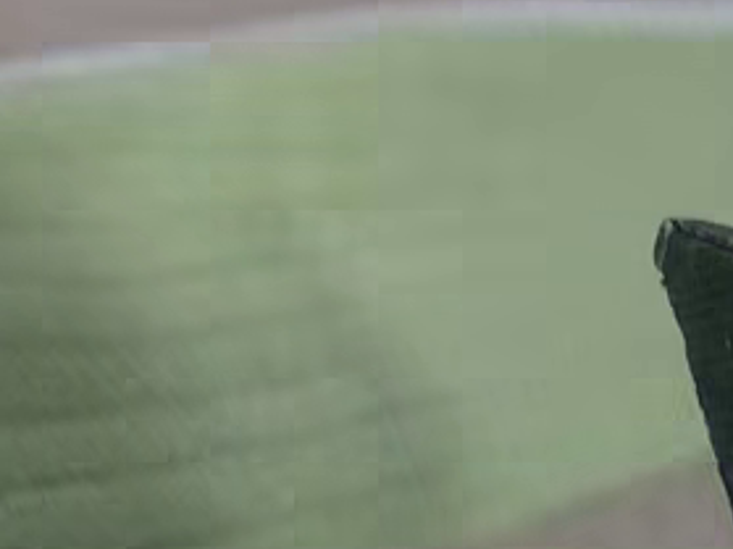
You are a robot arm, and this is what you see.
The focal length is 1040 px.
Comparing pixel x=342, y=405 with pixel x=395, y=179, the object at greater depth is pixel x=395, y=179.
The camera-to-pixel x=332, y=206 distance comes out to 228 millimeters.
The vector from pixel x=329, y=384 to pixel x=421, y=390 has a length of 20 millimeters.
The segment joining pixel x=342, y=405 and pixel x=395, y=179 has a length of 64 millimeters.
